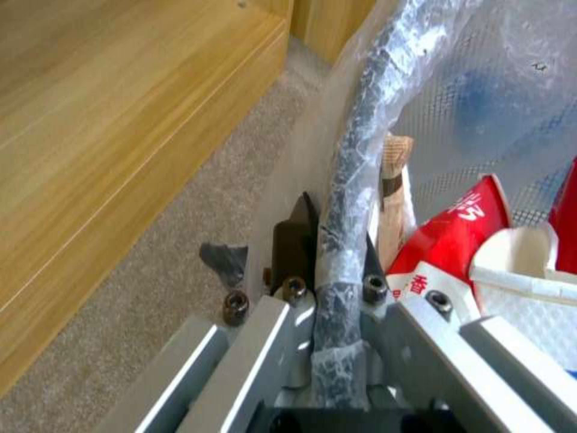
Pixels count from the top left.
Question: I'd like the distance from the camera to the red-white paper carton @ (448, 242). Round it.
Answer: 18 centimeters

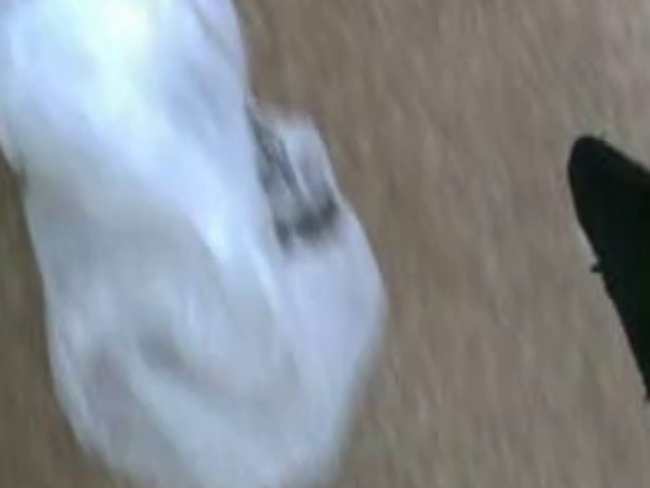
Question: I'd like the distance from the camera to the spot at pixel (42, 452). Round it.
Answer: 19 centimeters

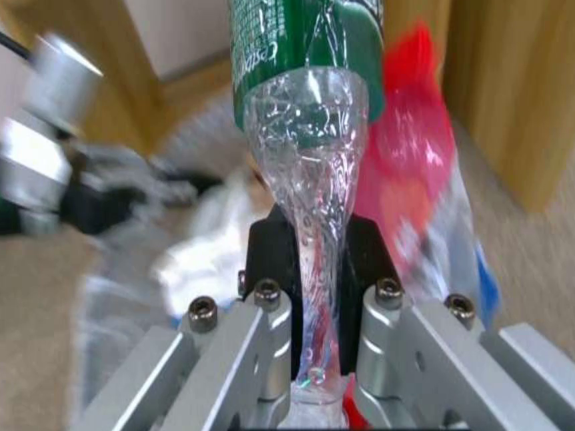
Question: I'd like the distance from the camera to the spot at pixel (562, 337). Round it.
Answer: 45 centimeters

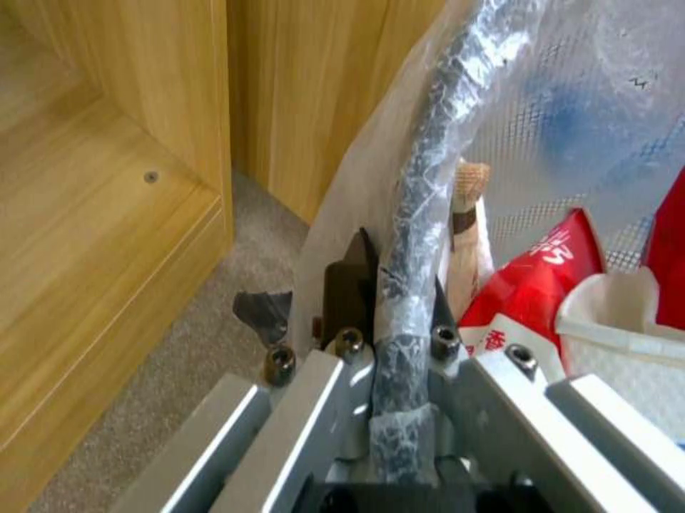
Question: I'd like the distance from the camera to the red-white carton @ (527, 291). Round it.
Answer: 18 centimeters

